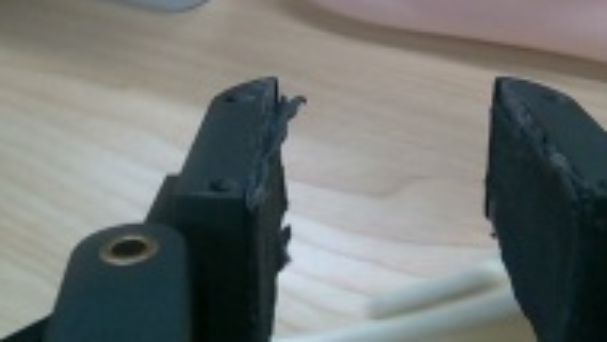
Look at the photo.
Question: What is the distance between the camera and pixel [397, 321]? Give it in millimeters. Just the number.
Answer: 158

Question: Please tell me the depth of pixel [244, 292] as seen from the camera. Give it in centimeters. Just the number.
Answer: 7.9

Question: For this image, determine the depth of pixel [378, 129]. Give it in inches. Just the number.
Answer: 10.2

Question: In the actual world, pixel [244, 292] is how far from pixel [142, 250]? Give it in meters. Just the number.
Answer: 0.012

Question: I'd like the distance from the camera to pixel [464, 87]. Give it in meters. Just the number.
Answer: 0.259

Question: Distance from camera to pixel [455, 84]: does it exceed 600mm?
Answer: no

